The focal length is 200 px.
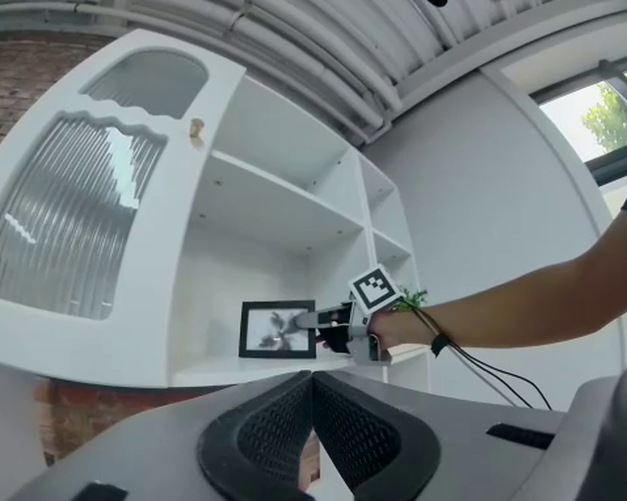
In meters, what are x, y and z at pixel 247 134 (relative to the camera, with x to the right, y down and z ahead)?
(-0.200, -0.365, 0.562)

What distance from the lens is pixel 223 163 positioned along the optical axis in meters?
0.298

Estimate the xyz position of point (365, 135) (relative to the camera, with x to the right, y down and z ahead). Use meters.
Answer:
(0.353, -0.788, 1.264)

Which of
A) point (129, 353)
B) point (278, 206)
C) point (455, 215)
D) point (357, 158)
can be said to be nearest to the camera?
point (129, 353)

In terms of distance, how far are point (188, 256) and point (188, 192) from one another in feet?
0.827

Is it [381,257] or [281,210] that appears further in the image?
[381,257]

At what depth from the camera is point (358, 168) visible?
0.622 m

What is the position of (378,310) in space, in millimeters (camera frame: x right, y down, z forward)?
(100, 90, 286)

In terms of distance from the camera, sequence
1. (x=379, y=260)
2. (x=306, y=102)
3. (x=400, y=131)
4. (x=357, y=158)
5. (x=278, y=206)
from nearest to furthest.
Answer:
(x=278, y=206) < (x=357, y=158) < (x=379, y=260) < (x=306, y=102) < (x=400, y=131)

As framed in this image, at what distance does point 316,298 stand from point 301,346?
0.245 metres

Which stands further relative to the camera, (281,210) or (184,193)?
(281,210)

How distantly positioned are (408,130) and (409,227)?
727 mm

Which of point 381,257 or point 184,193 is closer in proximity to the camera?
point 184,193

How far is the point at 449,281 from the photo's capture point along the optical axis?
2.747ft

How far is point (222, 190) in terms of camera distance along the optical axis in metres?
0.356

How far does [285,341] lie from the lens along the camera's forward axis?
0.347 m

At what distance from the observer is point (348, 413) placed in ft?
0.224

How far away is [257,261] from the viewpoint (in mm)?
539

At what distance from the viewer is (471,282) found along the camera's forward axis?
2.482 feet

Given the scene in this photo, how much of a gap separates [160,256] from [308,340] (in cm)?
28.0

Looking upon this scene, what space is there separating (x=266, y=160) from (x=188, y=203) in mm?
512

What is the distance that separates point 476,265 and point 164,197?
1.075 metres

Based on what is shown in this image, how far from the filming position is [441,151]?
1.011 m
